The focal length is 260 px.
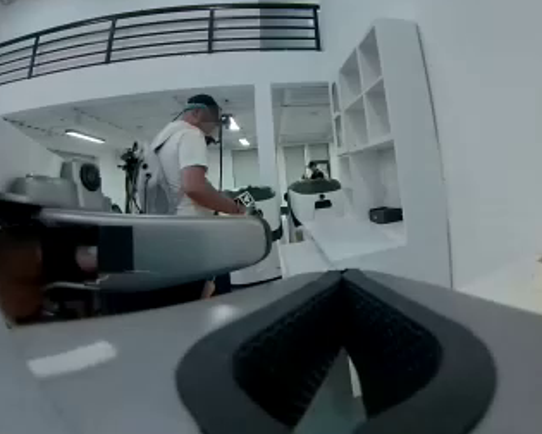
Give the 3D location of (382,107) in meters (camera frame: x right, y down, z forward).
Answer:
(0.609, -0.594, 1.252)

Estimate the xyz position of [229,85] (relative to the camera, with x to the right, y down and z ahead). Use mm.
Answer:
(-590, -1615, 3062)

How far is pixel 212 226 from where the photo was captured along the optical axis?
120mm

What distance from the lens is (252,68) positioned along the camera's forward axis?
301.9 cm

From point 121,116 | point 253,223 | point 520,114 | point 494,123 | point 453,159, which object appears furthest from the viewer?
point 121,116

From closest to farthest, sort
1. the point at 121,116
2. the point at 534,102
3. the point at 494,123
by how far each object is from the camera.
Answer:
1. the point at 534,102
2. the point at 494,123
3. the point at 121,116

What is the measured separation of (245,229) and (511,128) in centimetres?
98.7

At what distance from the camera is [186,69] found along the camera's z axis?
10.003 feet

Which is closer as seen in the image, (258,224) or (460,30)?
(258,224)

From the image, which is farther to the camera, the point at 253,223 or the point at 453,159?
the point at 453,159

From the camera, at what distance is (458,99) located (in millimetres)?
832

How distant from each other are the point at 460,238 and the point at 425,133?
0.54 metres

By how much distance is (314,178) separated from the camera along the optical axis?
2.68 metres

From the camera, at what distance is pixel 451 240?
3.638 feet

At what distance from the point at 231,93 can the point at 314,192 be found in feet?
6.45

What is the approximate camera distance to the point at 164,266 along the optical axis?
11.0 cm

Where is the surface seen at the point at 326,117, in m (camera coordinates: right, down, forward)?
(0.970, -1.800, 4.456)

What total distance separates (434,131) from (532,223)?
25.12 inches

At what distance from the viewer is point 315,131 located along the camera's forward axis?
493.3cm

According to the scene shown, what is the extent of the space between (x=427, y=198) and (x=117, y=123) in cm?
480.5

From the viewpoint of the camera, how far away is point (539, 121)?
0.48 metres

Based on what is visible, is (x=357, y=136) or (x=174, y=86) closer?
(x=357, y=136)

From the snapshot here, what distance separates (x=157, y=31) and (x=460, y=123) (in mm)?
3942
